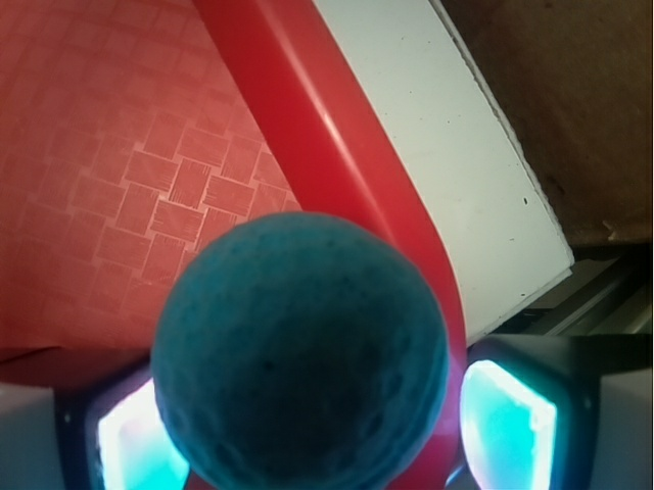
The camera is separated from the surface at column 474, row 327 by 9 cm.
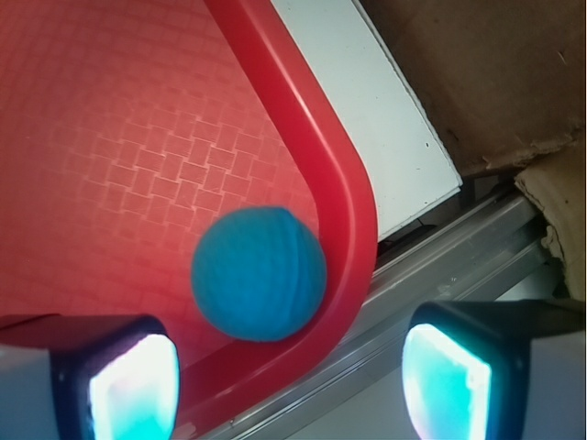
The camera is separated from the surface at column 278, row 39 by 10 cm.
